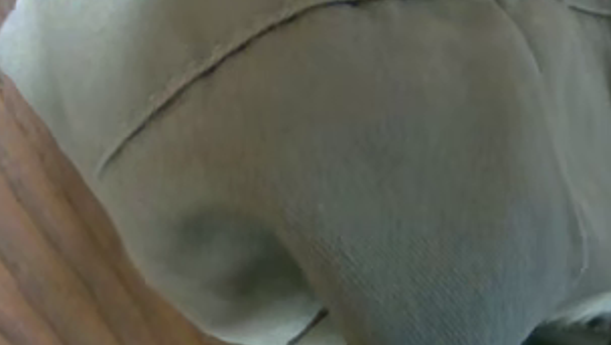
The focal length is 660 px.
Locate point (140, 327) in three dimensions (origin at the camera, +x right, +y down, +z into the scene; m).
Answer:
(-0.033, 0.031, 0.143)

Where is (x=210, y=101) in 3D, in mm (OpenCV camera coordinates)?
(-14, -11, 101)

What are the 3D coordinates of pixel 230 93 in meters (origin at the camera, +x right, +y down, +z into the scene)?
(-0.011, -0.012, 0.100)

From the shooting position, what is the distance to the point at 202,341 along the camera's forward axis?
0.150 metres

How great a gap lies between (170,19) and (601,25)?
10.0 cm

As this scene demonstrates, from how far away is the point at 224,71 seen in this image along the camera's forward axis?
10.2 cm

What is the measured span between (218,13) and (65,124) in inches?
1.23

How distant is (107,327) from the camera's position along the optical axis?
140 millimetres

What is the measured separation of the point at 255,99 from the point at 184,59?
1.3 cm

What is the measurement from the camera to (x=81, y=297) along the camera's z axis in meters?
0.135

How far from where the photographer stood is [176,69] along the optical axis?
10.3cm

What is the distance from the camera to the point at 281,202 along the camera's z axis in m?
0.091

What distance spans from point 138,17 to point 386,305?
0.191ft

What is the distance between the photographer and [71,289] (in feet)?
0.439

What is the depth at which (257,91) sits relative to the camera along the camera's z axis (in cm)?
10.0

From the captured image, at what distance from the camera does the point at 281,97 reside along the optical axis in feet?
0.324
